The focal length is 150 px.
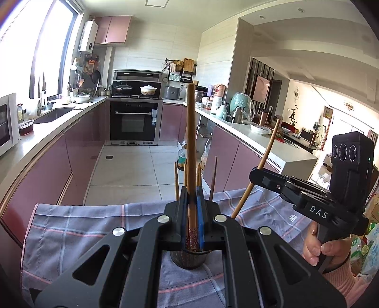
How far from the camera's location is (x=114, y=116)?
6.487 ft

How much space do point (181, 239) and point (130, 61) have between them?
111.73 inches

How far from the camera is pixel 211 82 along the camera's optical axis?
6.570ft

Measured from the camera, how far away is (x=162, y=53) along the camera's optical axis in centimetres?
219.5

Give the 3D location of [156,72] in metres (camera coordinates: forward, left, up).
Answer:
(2.270, 0.618, 1.443)

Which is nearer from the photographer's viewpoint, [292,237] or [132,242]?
[132,242]

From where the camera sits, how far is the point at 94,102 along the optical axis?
4.501 feet

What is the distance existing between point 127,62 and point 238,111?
7.001 feet

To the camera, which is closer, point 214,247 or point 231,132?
point 214,247

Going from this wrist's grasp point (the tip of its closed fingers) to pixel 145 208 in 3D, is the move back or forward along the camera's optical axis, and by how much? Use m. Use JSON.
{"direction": "forward", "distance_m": 0.247}

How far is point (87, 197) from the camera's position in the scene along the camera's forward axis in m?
1.127

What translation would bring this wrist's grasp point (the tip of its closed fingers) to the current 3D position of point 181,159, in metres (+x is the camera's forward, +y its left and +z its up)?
(1.748, 0.116, -0.049)

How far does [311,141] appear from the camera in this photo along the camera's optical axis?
1852 mm

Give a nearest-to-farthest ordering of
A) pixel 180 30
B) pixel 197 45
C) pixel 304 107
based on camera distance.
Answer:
1. pixel 180 30
2. pixel 197 45
3. pixel 304 107

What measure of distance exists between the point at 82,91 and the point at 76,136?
4.395 feet

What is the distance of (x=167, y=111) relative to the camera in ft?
7.331

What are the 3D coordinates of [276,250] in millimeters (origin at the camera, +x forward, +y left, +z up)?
(52, -43, -50)

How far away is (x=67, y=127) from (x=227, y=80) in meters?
1.764

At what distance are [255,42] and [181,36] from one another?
1.548 metres

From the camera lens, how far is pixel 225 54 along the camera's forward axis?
5.288 ft

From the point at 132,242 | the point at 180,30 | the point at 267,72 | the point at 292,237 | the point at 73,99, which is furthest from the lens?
the point at 267,72

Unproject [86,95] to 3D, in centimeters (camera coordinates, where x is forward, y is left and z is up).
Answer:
(138.3, 131.5, 71.6)

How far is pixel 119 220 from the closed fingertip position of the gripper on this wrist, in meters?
0.301

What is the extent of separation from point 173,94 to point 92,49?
66.43 inches

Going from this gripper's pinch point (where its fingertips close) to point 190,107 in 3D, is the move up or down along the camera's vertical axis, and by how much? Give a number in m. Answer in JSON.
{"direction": "up", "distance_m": 0.065}

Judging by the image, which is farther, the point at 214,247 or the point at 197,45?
the point at 197,45

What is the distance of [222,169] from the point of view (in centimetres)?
127.8
